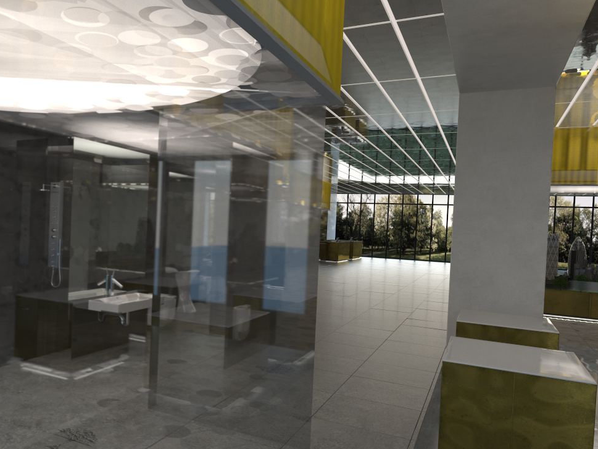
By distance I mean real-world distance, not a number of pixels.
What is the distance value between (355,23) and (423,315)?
10297 millimetres

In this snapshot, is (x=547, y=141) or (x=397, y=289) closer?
(x=547, y=141)

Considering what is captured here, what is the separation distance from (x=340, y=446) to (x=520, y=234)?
6.91 metres

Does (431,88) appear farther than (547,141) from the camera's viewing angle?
Yes

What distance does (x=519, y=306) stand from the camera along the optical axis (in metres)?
11.5

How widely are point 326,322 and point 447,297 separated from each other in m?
9.19

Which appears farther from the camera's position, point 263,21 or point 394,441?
point 394,441

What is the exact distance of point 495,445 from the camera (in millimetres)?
5887

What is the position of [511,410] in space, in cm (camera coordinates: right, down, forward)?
(204, 185, 585)

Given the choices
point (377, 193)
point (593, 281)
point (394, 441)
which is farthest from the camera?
point (377, 193)

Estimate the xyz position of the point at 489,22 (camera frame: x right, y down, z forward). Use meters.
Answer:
(2.50, -2.72, 8.00)

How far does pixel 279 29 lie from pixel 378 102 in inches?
438

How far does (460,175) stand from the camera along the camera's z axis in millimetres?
11900

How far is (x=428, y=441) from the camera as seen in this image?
22.3 feet

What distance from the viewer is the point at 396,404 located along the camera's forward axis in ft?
26.4

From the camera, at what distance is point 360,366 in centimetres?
1007

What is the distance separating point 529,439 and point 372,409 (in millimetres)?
2295

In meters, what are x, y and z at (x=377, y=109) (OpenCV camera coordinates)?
(2.14, -3.23, 15.89)

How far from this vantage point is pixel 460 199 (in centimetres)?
1189

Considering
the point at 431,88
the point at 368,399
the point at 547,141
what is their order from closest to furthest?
the point at 368,399, the point at 547,141, the point at 431,88

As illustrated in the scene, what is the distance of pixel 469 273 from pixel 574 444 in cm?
626

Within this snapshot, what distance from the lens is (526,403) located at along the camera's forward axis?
5.82 metres

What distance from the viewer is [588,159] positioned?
60.8 feet
